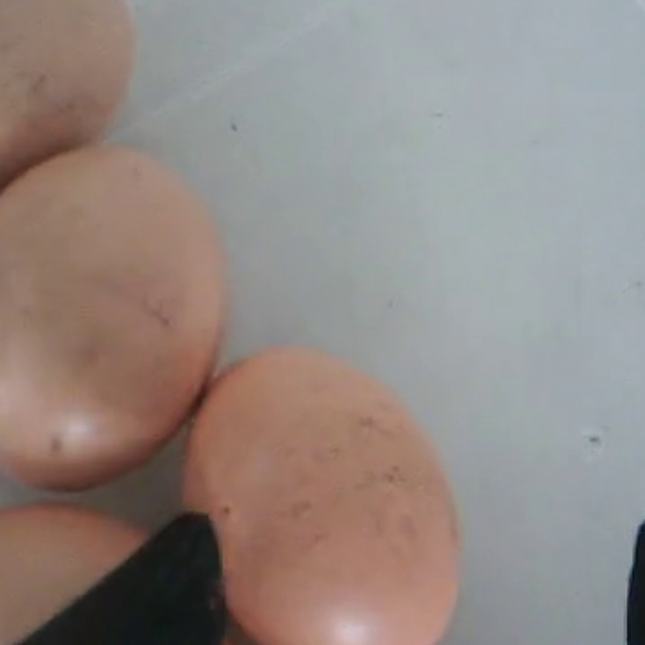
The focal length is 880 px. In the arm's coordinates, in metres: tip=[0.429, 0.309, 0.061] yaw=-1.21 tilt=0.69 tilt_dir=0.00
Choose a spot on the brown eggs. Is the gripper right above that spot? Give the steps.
Brown eggs: pixel (322, 516)
Spot straight below the gripper: (416, 578)
Offset right in the image ≈ -0.014 m
Offset up in the image ≈ 0.008 m
Image right, in the arm's axes = (cos(yaw), sin(yaw)) = (cos(-1.21), sin(-1.21)) = (0.353, -0.936)
Image up, in the arm's axes = (-sin(yaw), cos(yaw)) = (0.936, 0.353)
Move = offset right × image right + offset up × image up = -0.014 × (0.353, -0.936) + 0.008 × (0.936, 0.353) = (0.003, 0.016) m
New position = tip + move = (0.429, 0.309) + (0.003, 0.016) = (0.432, 0.325) m
Distance to move = √(0.003² + 0.016²) = 0.016 m
Lined up (within 0.02 m)? 0.016 < 0.02, so yes
